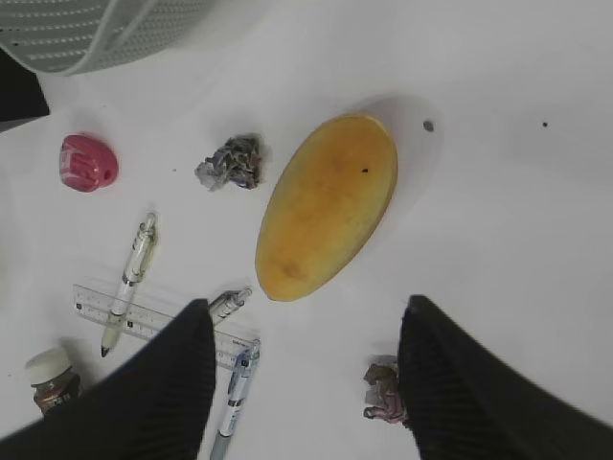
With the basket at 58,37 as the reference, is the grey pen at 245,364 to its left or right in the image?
right
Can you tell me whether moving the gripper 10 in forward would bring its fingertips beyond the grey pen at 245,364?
yes
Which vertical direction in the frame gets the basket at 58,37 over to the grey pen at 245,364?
down
